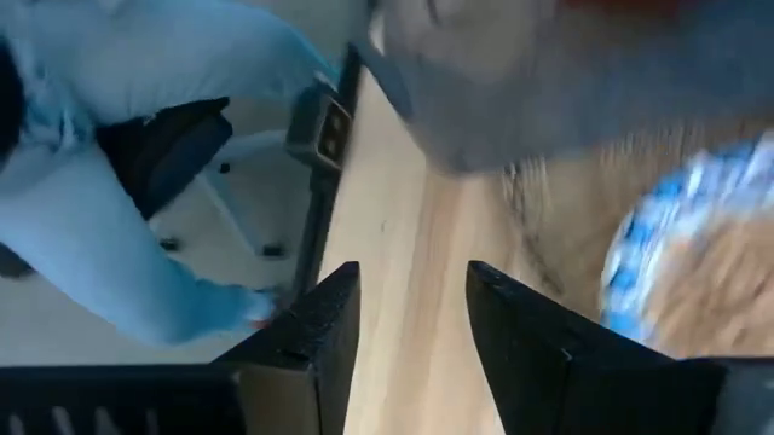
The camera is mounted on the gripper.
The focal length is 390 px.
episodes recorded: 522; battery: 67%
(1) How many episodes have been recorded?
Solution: 522 episodes have been recorded.
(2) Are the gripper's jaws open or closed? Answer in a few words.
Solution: They are open.
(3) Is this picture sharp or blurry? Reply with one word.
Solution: Blurry
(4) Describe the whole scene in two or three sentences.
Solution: Two black gripper jaws reach in from the bottom edge over a light wooden tabletop. On the right are a blurry grey shape and a round item with a blue and white patterned rim and a brown middle. On the left, beyond the table's edge, someone in light blue trousers is on a chair above a grey floor.
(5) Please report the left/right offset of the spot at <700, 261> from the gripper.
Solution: Looks like 7.0 in right.
